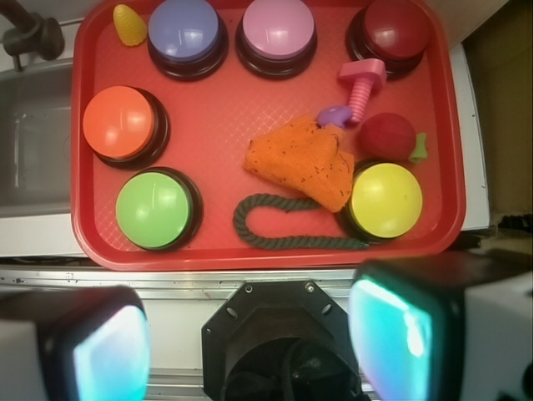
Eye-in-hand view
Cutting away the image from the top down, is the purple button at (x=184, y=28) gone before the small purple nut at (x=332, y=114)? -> yes
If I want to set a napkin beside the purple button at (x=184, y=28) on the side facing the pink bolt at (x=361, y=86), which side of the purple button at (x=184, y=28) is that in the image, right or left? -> right
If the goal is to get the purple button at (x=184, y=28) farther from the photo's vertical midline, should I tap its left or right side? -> right
